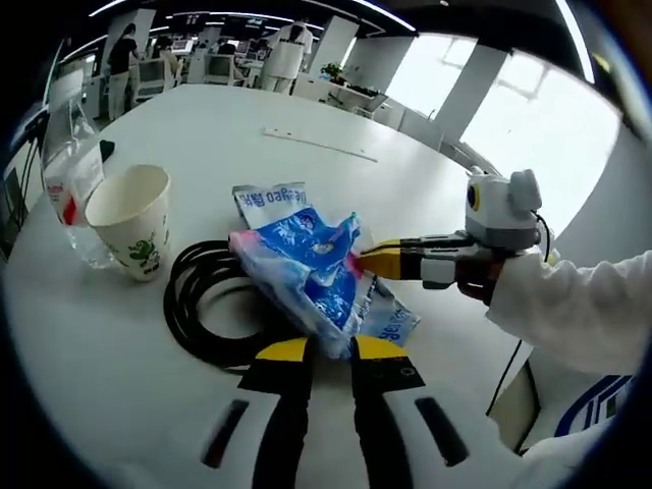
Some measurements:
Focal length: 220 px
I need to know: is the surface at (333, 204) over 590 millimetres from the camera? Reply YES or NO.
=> NO
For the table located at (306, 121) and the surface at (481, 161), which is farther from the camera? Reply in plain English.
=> the surface at (481, 161)
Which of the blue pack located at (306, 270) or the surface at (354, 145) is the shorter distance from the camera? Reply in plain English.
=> The nearer one is the blue pack located at (306, 270).
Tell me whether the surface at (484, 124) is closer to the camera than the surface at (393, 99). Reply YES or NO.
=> YES
